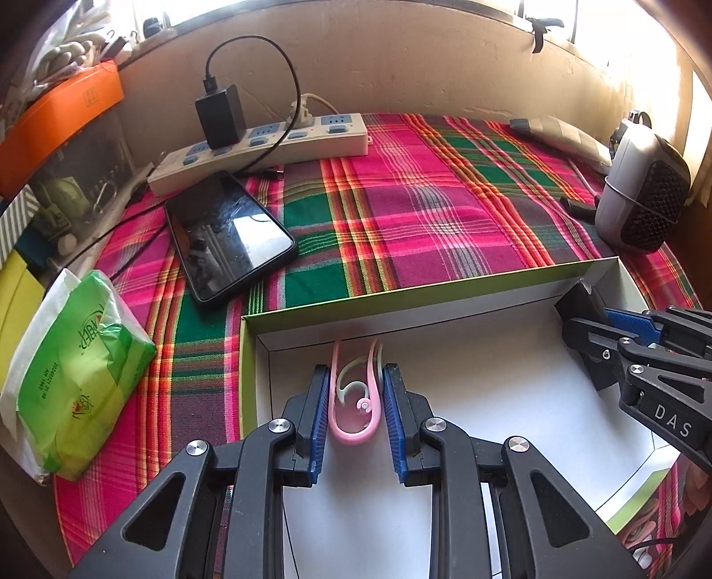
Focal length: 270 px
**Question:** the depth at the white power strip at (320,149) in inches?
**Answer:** Its depth is about 9.4 in.

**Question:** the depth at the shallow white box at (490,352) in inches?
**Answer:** Its depth is about 5.2 in.

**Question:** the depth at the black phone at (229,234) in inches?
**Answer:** Its depth is about 7.0 in.

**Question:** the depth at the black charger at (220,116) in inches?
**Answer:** Its depth is about 8.1 in.

